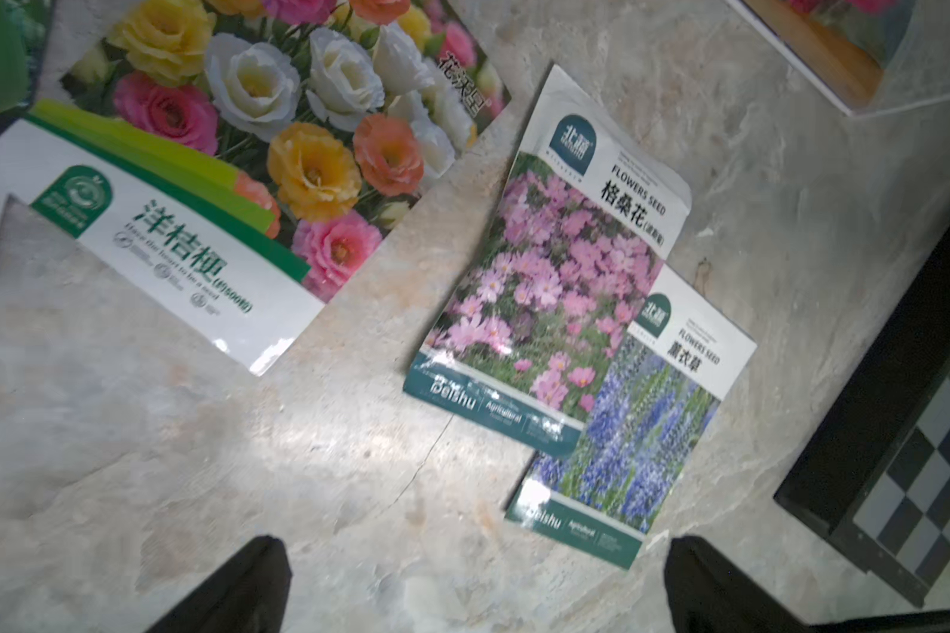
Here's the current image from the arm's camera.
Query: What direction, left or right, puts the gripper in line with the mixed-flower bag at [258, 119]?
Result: Left.
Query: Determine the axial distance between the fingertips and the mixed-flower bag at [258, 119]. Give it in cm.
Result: 12.2 cm.
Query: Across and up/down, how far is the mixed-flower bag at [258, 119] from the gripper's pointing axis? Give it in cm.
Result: Left by 9.0 cm, then up by 8.5 cm.
